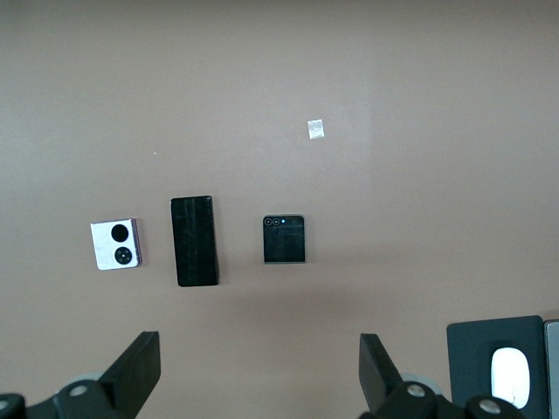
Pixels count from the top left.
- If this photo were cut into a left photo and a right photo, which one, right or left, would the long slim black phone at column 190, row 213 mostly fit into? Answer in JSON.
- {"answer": "left"}
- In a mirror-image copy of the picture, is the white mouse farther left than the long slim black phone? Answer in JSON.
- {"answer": "yes"}
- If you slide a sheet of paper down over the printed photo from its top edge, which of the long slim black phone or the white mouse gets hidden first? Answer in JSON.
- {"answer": "the long slim black phone"}
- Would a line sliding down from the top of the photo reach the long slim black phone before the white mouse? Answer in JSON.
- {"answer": "yes"}
